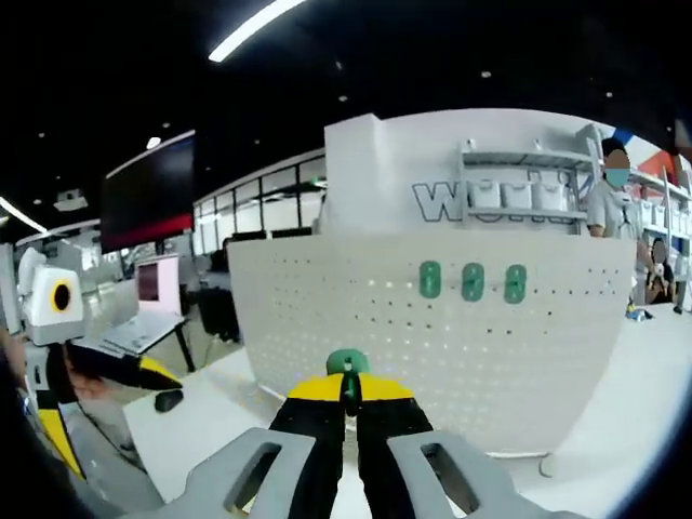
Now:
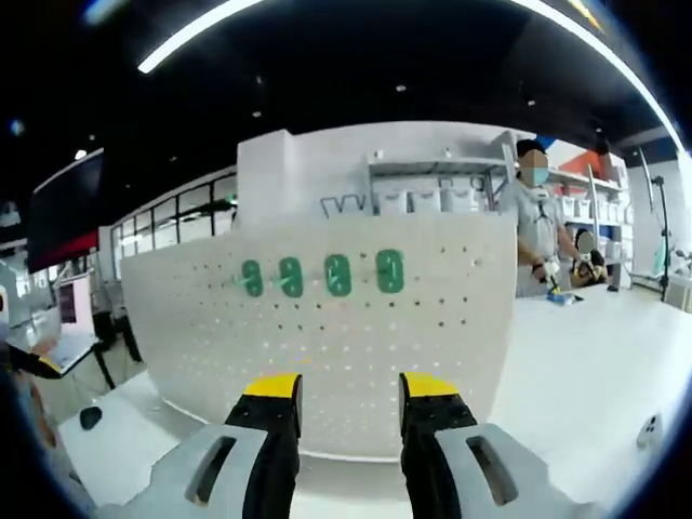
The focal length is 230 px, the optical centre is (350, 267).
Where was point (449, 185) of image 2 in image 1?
[537, 178]
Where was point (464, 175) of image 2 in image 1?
[551, 169]
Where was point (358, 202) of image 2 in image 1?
[450, 190]
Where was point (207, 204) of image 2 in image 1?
[292, 186]
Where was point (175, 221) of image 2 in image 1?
[258, 201]
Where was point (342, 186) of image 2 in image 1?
[433, 173]
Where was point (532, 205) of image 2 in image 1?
[617, 210]
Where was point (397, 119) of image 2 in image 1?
[484, 106]
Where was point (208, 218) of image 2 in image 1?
[293, 199]
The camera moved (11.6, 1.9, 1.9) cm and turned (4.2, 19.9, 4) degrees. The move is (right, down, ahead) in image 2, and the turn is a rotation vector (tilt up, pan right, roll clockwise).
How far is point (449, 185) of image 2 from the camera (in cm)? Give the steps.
In image 1: (537, 178)
Lens distortion: too large to triangulate
Depth ~ 241.9 cm
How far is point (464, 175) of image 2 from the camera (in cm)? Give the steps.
In image 1: (551, 169)
Lens distortion: too large to triangulate
Depth ~ 237.1 cm
